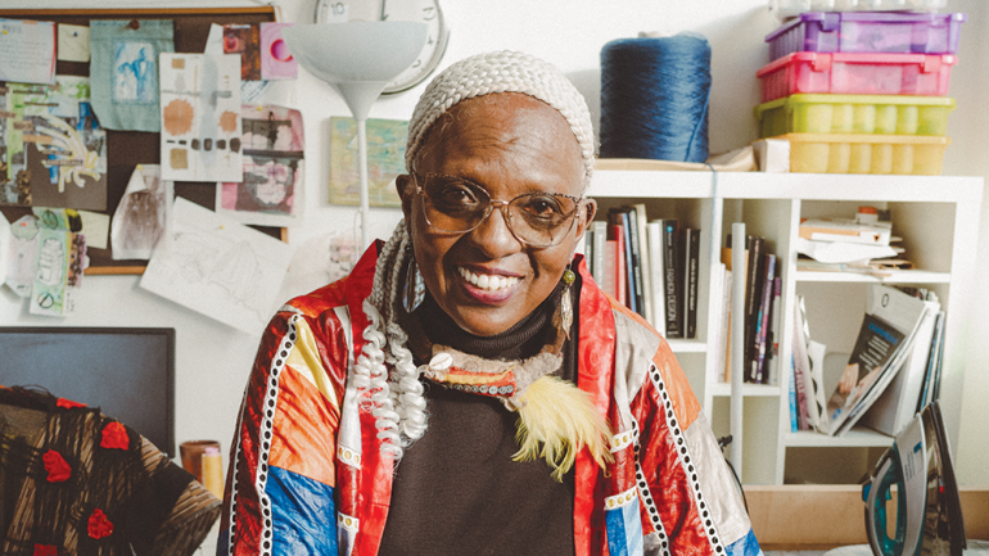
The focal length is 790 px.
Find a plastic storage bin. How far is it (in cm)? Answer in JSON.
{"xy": [868, 32], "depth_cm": 131.1}
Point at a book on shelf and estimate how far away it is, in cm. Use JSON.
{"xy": [876, 353], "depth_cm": 137.2}
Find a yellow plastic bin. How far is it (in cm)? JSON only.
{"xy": [854, 114], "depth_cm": 133.5}
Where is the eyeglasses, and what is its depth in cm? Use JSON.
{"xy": [479, 204], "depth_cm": 73.0}
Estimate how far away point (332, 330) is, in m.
0.771
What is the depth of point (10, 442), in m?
1.082
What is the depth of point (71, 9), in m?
1.496
